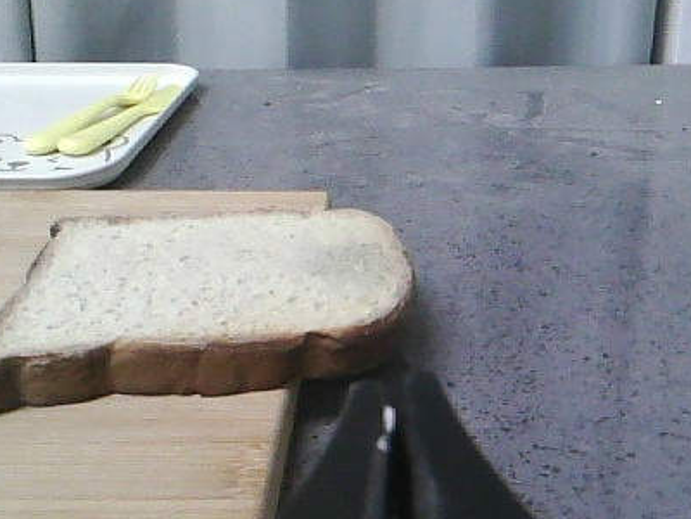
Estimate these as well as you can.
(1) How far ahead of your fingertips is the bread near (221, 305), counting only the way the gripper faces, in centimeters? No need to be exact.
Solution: It's 15 cm.
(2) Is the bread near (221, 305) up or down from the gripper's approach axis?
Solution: Move the gripper down.
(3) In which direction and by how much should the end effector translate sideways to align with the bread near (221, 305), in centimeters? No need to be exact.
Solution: Close to 6 cm to the left.
